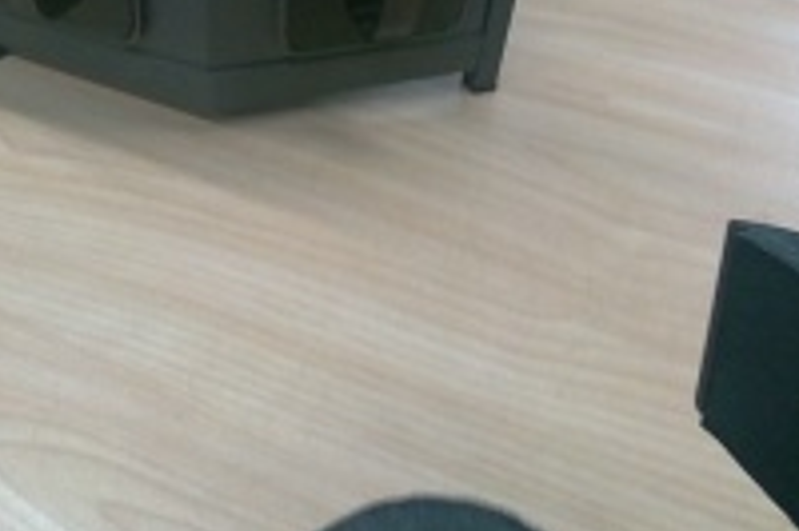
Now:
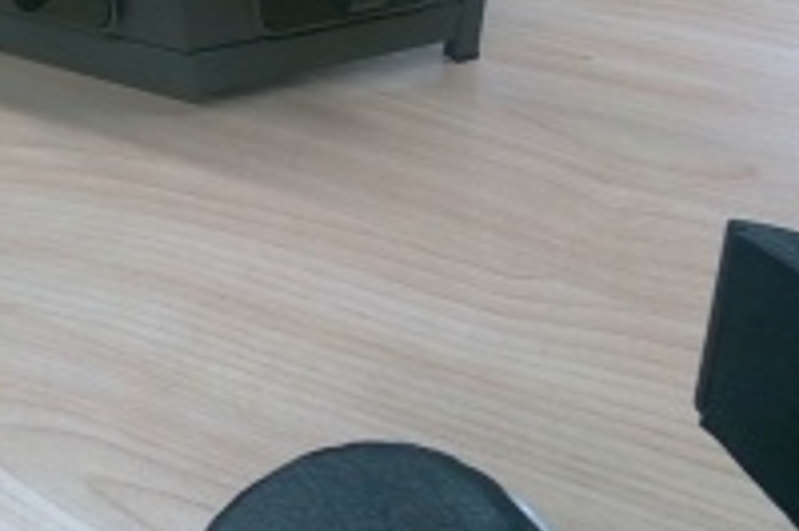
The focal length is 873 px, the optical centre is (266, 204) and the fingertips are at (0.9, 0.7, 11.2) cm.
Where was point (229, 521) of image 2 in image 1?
out of view
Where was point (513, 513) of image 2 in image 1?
out of view
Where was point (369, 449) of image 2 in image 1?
[430, 505]
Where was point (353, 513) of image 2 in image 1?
out of view
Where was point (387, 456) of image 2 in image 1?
[449, 513]
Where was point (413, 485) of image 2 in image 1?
out of view
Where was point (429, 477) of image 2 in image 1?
out of view
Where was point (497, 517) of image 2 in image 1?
out of view
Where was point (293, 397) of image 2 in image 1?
[308, 427]
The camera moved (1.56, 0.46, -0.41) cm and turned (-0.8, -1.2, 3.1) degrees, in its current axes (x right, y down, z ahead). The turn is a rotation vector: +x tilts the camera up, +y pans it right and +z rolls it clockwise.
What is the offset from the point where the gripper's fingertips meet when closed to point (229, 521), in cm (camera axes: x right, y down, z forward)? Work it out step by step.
Match in image 1: out of view, so can't triangulate
Depth by eye ≈ 14.0 cm
Right of the camera = (x - centre x) × depth / focal length = (229 - 266) × 14.0 / 873 = -0.6 cm
Down from the camera = (y - centre y) × depth / focal length = (521 - 204) × 14.0 / 873 = 5.1 cm
Offset = (right, down, depth) - fingertips = (-0.6, 5.1, 14.0) - (0.9, 0.7, 11.2) = (-1.5, 4.4, 2.8) cm
Between the fingers? no
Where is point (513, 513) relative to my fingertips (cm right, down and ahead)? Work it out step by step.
Match in image 1: out of view, so can't triangulate
Depth by eye ≈ 14.2 cm
Right of the camera = (x - centre x) × depth / focal length = (513 - 266) × 14.2 / 873 = 4.0 cm
Down from the camera = (y - centre y) × depth / focal length = (513 - 204) × 14.2 / 873 = 5.0 cm
Offset = (right, down, depth) - fingertips = (4.0, 5.0, 14.2) - (0.9, 0.7, 11.2) = (3.1, 4.3, 3.0) cm
Between the fingers? no
